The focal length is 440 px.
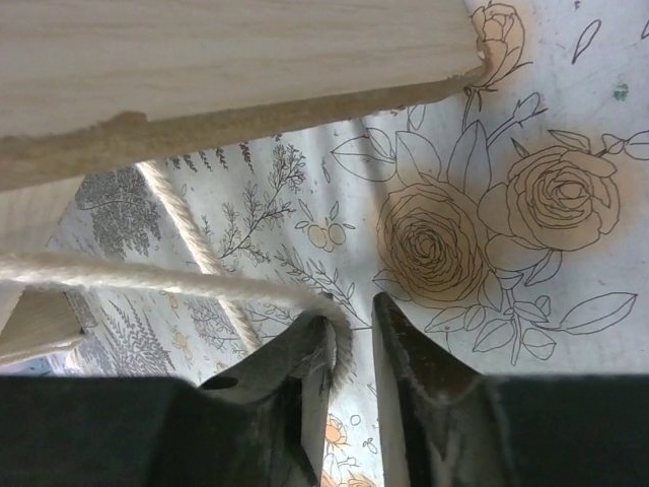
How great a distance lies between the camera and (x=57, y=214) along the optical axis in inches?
4.77

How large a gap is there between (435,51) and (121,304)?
0.335 meters

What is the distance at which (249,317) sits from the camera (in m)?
0.223

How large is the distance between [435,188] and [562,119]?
1.50 inches

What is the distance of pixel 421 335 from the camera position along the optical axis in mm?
100

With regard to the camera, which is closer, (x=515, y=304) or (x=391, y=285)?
(x=515, y=304)

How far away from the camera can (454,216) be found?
0.404 ft

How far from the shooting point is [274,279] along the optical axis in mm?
196

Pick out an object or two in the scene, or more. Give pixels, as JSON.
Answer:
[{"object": "cord", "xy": [124, 272]}]

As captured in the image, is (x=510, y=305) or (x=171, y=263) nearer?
(x=510, y=305)

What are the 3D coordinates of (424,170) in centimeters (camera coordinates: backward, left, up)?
(-12.5, -2.9, 2.1)

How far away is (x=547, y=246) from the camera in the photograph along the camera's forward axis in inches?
4.22

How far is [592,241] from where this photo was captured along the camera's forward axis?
0.326 feet

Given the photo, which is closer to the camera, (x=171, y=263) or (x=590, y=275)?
(x=590, y=275)

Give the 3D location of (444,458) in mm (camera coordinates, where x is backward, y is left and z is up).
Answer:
(-48, -14, -24)

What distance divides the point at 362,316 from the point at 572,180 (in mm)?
89

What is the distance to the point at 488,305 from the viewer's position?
0.409 feet

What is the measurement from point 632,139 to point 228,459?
96 millimetres
